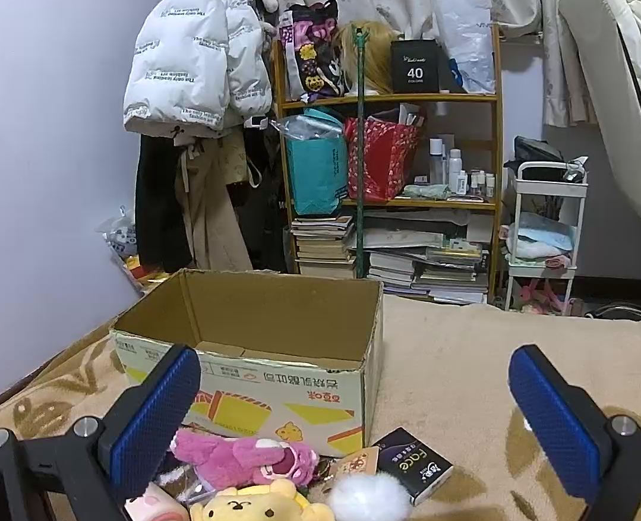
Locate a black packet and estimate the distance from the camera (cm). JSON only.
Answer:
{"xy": [413, 465], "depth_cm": 25.7}

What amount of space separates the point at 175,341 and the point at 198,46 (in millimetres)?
790

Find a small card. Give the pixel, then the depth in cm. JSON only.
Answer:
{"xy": [357, 465], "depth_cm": 26.1}

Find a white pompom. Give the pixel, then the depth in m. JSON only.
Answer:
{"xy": [366, 501], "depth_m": 0.219}

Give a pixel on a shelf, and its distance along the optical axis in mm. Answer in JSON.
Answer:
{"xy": [416, 204], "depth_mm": 1082}

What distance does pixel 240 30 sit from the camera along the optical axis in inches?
36.39

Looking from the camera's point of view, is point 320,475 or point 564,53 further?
point 564,53

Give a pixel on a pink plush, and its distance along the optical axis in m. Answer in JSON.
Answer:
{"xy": [244, 459], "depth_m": 0.249}

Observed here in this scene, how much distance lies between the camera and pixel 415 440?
0.283m

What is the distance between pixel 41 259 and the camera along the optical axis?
96.9 cm

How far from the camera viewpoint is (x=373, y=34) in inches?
37.74

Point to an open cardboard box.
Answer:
[262, 358]

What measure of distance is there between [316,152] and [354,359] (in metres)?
0.783

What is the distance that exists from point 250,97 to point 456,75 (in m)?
0.616

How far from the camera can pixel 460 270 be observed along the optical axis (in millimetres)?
1134

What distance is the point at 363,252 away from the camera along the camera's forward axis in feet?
3.959

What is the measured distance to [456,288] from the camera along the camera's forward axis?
1146 millimetres

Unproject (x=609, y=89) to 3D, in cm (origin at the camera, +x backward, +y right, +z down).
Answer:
(-62.5, 71.0, -42.1)

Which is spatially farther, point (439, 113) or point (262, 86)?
point (439, 113)

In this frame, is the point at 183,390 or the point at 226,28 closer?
the point at 183,390

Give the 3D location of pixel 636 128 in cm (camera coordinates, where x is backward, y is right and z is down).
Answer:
(-52.9, 67.2, -27.8)

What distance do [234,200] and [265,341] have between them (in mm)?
910

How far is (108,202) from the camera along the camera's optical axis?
117.3cm
